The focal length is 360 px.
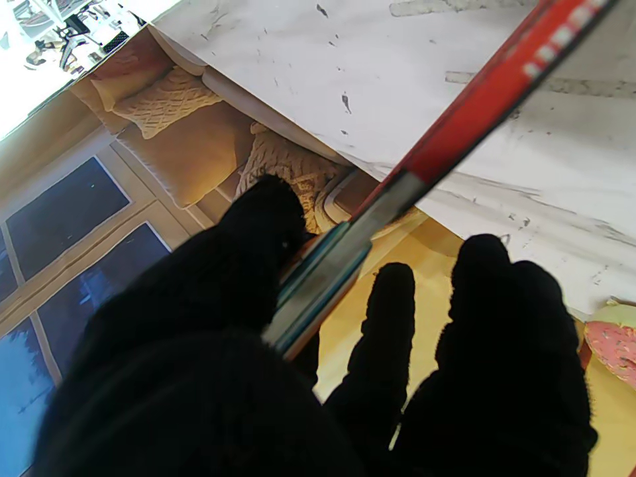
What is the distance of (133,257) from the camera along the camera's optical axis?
578mm

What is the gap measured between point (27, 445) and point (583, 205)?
2.126 feet

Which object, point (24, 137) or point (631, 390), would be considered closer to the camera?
point (631, 390)

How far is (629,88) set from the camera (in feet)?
0.540

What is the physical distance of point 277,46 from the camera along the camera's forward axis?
1.249 ft

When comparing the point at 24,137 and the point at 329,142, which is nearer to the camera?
the point at 329,142

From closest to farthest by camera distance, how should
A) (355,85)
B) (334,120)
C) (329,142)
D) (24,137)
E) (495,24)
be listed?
(495,24), (355,85), (334,120), (329,142), (24,137)

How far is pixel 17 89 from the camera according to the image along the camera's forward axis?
3.511m

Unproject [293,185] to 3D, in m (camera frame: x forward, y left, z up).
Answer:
(0.575, 0.039, 0.084)

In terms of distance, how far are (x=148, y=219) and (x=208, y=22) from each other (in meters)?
0.320

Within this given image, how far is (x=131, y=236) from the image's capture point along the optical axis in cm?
60.4

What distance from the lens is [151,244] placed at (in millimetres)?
582

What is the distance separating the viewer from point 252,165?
2.035 feet

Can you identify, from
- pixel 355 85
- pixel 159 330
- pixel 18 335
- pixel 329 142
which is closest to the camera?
pixel 159 330

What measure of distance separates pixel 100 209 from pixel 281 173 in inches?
13.82

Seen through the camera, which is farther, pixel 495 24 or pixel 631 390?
pixel 631 390

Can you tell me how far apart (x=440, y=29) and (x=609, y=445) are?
393 millimetres

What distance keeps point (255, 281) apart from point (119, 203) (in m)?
0.684

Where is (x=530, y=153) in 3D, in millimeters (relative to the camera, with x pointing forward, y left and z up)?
(237, -142, 56)

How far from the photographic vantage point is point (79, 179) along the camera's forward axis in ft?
2.425

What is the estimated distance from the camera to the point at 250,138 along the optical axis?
65.9cm

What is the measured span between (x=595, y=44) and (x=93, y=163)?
2.755 ft

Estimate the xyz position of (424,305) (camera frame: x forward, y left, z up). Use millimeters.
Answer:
(428, -127, -80)
